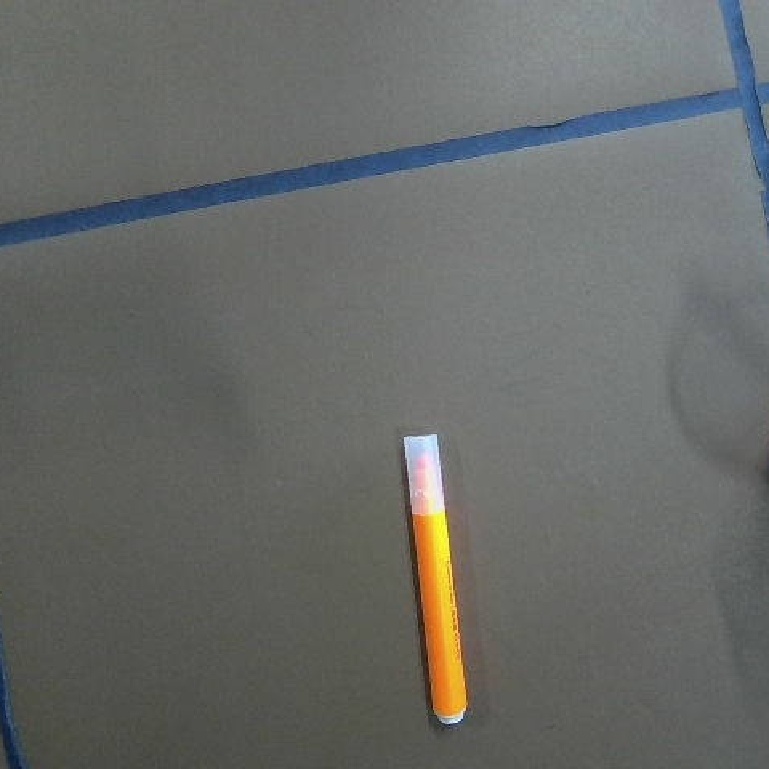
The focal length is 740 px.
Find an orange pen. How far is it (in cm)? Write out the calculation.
Location: (447, 692)
Opposite edges: (420, 436), (451, 723)
Size in pixels = √((451 - 420)² + (723 - 436)²) = 289 px
Physical size ≈ 13.3 cm
Distance from the camera = focal length × physical size / size in pixels = 740 × 13.3 / 289 = 34.1 cm
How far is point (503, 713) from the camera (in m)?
0.354
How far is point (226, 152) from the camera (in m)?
0.345
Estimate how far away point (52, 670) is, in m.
0.337
